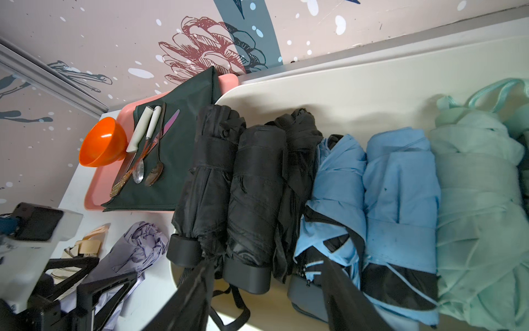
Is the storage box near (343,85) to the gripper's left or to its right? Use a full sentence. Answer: The lateral correction needed for the storage box near (343,85) is to the right.
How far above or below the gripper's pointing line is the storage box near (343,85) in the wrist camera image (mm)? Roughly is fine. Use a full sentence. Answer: From the hand camera's perspective, the storage box near (343,85) is offset from the gripper centerline by 66 millimetres up.
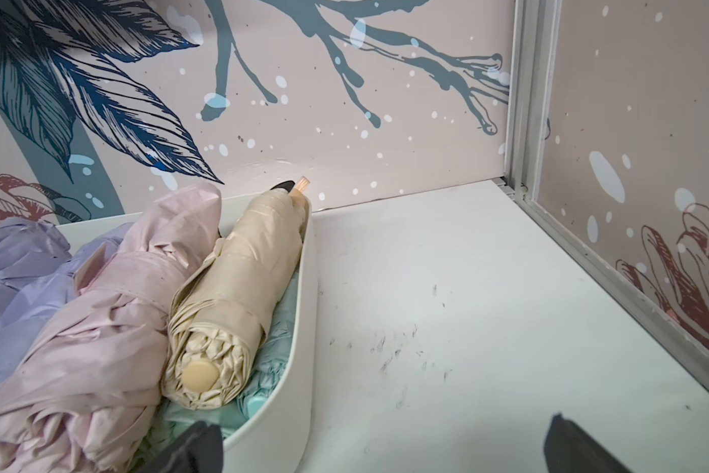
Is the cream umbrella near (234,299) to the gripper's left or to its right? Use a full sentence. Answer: The lateral correction needed for the cream umbrella near (234,299) is to the left.
